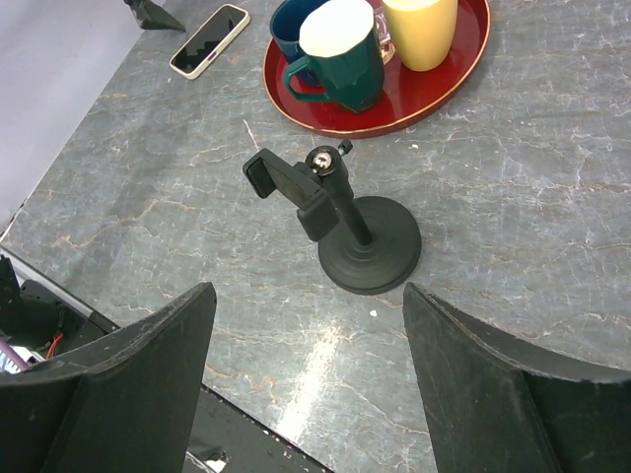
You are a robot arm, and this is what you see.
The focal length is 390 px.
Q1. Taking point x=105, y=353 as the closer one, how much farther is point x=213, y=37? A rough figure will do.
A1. Around 57 cm, I think.

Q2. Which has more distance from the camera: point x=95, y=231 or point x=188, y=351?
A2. Point x=95, y=231 is further.

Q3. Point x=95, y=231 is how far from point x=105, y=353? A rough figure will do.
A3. It's about 57 cm.

